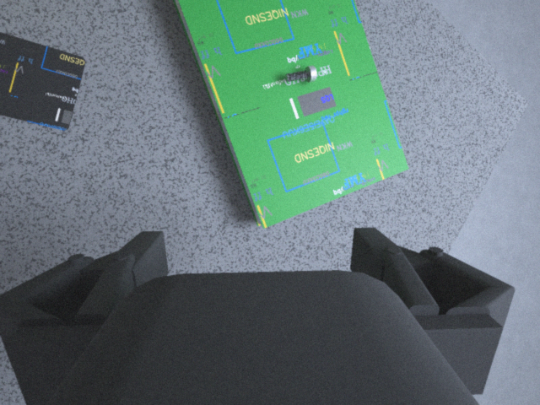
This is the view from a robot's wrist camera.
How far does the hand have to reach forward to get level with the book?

0.109 m

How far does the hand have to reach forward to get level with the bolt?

0.112 m

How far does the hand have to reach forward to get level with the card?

0.101 m

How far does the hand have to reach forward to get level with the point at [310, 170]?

0.099 m

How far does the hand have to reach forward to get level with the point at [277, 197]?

0.087 m

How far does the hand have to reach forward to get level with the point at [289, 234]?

0.102 m

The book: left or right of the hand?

Right

